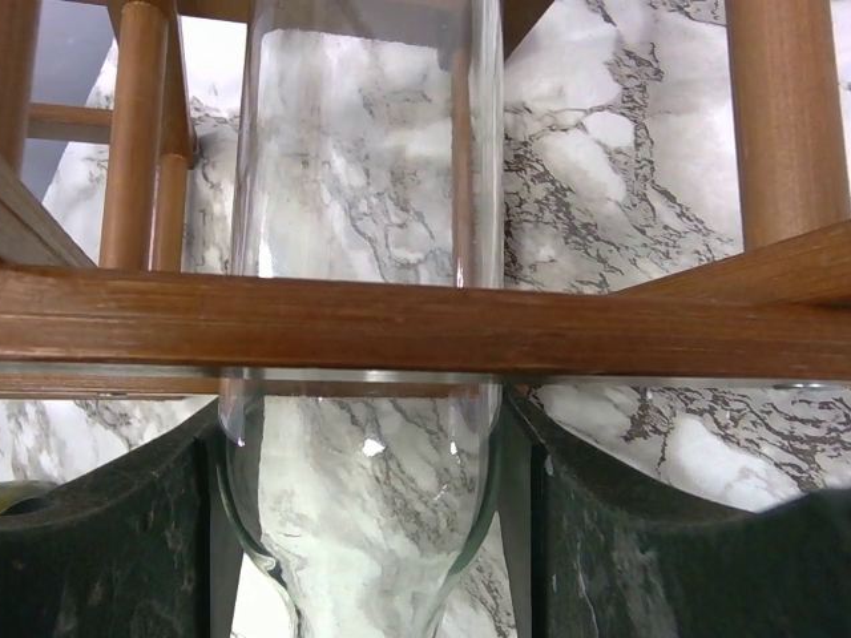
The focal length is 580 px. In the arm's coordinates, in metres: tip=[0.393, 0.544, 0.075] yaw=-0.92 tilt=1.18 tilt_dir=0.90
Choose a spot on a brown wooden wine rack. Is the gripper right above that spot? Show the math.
Brown wooden wine rack: at (362, 326)
Going straight down, the gripper lands at: (463, 409)
Gap right in the picture ≈ 0.052 m, ignoring height (the point only appears left of the landing spot because of the viewpoint)
Gap up in the picture ≈ -0.004 m
Picture right, in the arm's axes = (cos(yaw), sin(yaw)) = (cos(-0.92), sin(-0.92)) = (0.606, -0.796)
Picture up, in the arm's axes = (-sin(yaw), cos(yaw)) = (0.796, 0.606)
Move = gap right · picture right + gap up · picture up = 0.052 · (0.606, -0.796) + (-0.004) · (0.796, 0.606) = (0.028, -0.044) m
New position = tip + move = (0.393, 0.544) + (0.028, -0.044) = (0.421, 0.500) m
Distance to move = √(0.028² + (-0.044)²) = 0.052 m
Lined up (within 0.02 m)? 0.052 ≥ 0.02, so no
